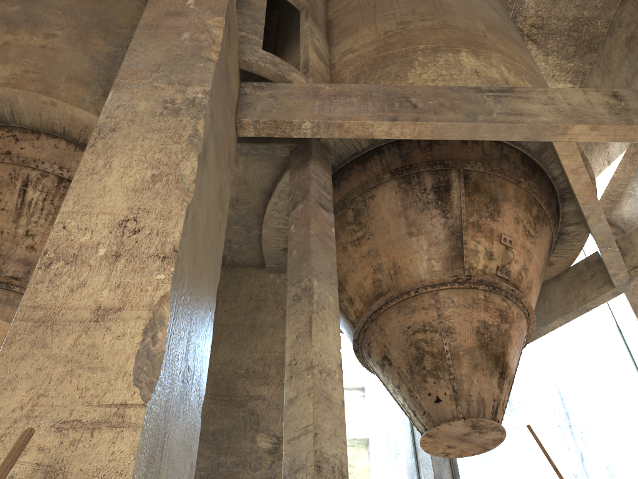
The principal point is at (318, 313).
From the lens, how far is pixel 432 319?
17.5 feet

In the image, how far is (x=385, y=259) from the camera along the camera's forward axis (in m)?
5.63

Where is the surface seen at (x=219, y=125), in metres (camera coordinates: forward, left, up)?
(3.90, 0.71, 1.34)

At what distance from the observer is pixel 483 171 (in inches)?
223

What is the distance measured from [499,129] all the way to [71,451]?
4.51m

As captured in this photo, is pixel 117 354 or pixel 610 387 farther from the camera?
pixel 610 387

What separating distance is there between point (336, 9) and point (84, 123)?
3.80 metres

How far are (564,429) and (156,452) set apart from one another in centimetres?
5112

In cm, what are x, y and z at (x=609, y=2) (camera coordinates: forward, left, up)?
(970, -514, 550)

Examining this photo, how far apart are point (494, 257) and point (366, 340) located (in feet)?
5.15

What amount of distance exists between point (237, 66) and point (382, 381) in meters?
3.43

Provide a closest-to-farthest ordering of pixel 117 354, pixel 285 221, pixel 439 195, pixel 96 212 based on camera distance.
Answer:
pixel 117 354, pixel 96 212, pixel 439 195, pixel 285 221

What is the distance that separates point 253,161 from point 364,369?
59.2 feet

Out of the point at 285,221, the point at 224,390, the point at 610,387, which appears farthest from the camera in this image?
the point at 610,387

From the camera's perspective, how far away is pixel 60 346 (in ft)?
7.24

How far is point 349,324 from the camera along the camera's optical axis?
6173 mm

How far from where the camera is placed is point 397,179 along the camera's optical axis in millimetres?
5702

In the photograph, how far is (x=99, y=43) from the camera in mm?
6207

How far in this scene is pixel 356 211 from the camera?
19.3 ft

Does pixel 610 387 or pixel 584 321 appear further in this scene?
pixel 610 387

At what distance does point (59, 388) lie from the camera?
209 cm

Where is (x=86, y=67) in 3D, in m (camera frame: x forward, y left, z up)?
(5.87, 2.49, 2.64)

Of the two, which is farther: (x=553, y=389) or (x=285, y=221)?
(x=553, y=389)
